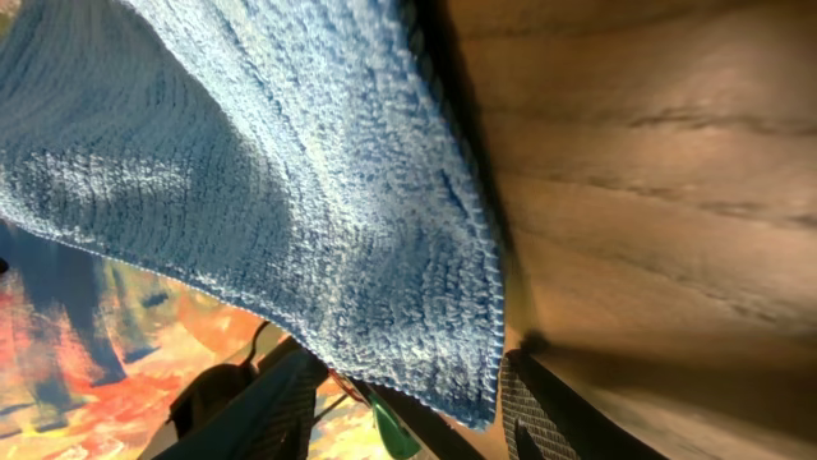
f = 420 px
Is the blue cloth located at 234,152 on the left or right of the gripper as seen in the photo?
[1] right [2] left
2
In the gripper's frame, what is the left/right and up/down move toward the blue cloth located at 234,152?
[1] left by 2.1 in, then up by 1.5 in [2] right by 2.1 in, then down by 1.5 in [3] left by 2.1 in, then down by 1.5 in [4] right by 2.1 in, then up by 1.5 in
1
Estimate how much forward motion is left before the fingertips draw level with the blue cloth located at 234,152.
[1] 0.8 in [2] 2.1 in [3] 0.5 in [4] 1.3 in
2
